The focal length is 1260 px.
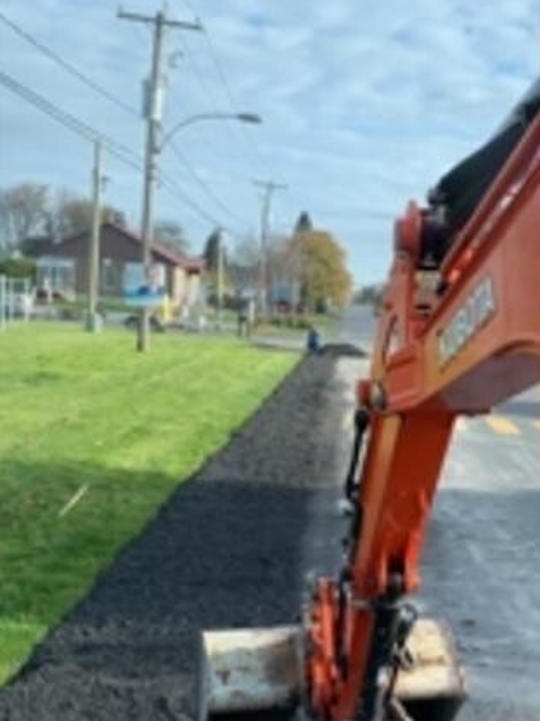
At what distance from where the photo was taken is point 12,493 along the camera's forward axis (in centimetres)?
1087

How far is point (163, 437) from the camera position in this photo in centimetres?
1558

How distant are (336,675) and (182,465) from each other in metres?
9.06

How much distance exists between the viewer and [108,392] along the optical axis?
20.8m

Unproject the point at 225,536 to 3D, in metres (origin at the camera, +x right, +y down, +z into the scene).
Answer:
(-0.34, 1.36, 9.69)

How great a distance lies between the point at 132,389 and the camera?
2190cm

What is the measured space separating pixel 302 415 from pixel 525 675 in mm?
13541

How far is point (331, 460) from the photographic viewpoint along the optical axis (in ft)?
47.7

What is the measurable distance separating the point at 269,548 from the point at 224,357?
26113 millimetres

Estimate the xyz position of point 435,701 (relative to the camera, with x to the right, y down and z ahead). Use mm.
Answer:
(643, 1319, 4771)

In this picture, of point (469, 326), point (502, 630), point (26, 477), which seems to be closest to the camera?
point (469, 326)

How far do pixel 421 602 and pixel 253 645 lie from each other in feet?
11.3

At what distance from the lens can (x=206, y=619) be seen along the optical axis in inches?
283

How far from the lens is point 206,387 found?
23961 millimetres

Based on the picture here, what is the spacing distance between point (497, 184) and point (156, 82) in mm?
38558

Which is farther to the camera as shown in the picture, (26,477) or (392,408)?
(26,477)

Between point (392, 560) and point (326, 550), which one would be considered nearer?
point (392, 560)

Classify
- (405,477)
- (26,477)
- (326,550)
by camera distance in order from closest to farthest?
(405,477) < (326,550) < (26,477)

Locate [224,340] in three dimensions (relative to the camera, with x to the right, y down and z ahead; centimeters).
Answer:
(-184, -75, 5169)

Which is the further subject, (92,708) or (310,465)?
(310,465)

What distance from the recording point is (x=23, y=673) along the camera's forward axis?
20.1 feet

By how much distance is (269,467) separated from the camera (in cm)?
1359

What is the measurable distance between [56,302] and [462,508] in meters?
63.0
